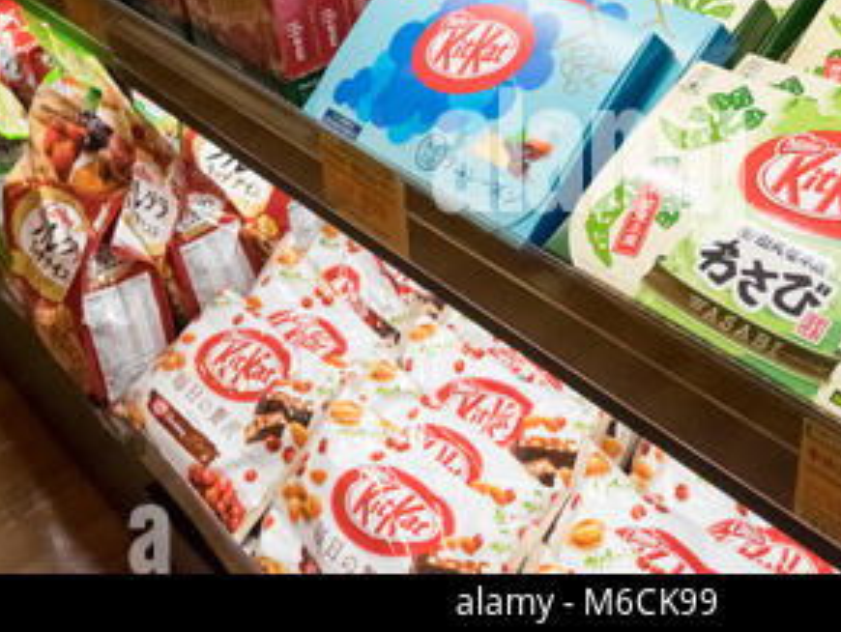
[request] How far is the blue product box located at (x=488, y=91) from where the picture was taken? Answer in a sentence.
[reply] The blue product box located at (x=488, y=91) sits 696 millimetres from the camera.
[request] Let me know the depth of point (x=682, y=358). Answer in a sentence.
[reply] From the lens, point (x=682, y=358) is about 580 millimetres away.
[request] From the camera, how far is point (x=474, y=395)? Answer in a sentence.
[reply] From the lens, point (x=474, y=395) is about 986 millimetres away.
[request] From where this photo was taken, how far away is point (x=671, y=131)? Answer in a sentence.
[reply] From where the picture was taken, point (x=671, y=131) is about 652 millimetres away.
[request] For this image, determine the depth of point (x=204, y=88). Answer in a sentence.
[reply] The distance from the camera to point (x=204, y=88) is 804 millimetres.
[request] How far would I have to move to get from the blue product box located at (x=488, y=91) to point (x=682, y=358) in a straight line? Answer in a sentence.
[reply] The distance of the blue product box located at (x=488, y=91) from point (x=682, y=358) is about 196 millimetres.
